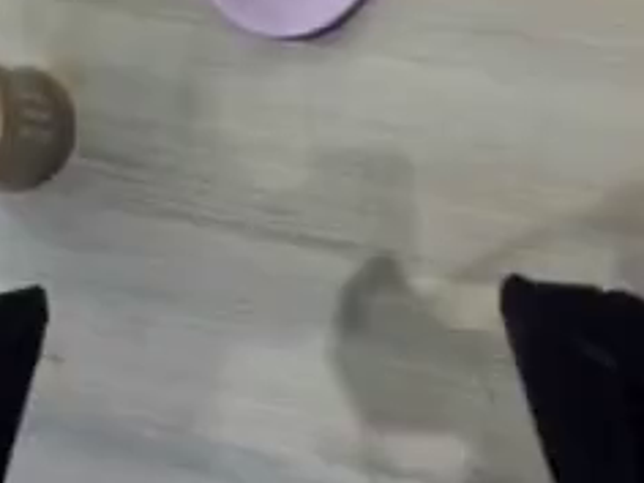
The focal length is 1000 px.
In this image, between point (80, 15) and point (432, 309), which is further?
point (80, 15)

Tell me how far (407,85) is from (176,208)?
0.388 ft

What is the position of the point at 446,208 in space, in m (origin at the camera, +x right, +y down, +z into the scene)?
(0.053, -0.014, 0.434)

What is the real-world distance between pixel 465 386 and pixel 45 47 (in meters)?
0.249

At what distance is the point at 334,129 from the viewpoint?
0.442 metres

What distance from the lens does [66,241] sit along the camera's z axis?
18.23 inches

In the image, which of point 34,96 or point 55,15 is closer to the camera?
point 34,96

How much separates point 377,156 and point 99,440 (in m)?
0.183

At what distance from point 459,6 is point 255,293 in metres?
0.154

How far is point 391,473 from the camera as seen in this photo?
43.7 centimetres

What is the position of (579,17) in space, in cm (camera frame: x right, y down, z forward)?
(10.8, -9.4, 42.5)

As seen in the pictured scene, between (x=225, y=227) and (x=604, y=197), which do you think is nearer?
(x=604, y=197)

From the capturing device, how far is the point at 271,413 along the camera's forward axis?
0.446 meters

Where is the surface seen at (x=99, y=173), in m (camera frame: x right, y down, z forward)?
(-0.104, -0.032, 0.461)

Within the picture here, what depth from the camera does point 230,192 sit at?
17.73 inches

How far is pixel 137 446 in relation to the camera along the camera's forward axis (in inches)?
17.98

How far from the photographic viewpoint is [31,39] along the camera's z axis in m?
0.468

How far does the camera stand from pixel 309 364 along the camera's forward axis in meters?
0.444

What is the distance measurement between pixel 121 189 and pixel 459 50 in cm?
16.5

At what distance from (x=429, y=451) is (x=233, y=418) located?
3.46 inches

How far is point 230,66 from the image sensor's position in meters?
0.451
